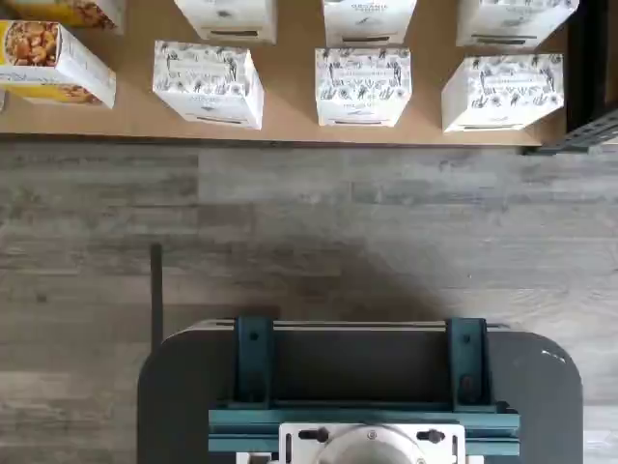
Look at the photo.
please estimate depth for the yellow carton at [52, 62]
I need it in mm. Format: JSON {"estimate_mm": 739}
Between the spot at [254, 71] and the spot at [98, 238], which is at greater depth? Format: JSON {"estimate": "spot at [98, 238]"}
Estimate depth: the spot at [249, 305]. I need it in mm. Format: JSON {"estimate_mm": 996}
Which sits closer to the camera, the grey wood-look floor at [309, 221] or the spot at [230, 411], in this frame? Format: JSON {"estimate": "spot at [230, 411]"}
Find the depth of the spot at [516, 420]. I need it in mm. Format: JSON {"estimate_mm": 595}
